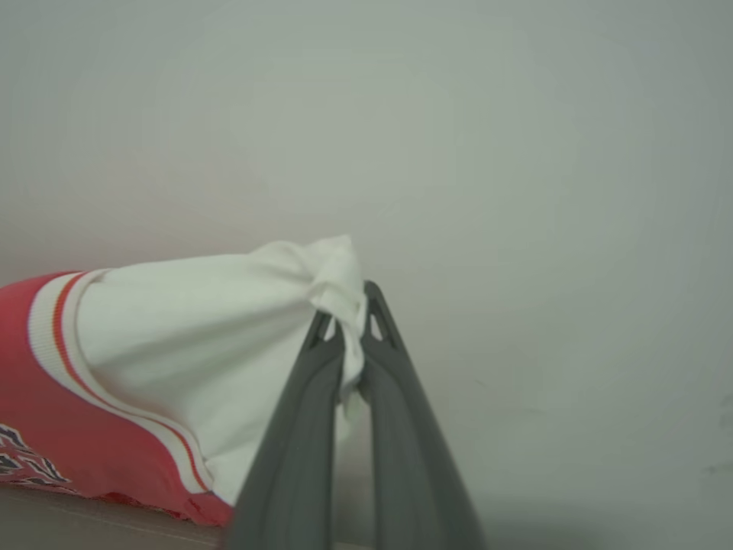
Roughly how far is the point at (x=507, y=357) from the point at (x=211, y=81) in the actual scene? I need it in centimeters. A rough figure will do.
roughly 30 centimeters
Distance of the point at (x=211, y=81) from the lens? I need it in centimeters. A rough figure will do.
roughly 22 centimeters
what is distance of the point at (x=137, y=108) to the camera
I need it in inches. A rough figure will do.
roughly 9 inches
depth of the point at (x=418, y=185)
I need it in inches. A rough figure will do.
roughly 10 inches
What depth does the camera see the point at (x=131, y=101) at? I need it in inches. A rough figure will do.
roughly 9 inches
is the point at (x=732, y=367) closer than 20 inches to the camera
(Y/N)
Y
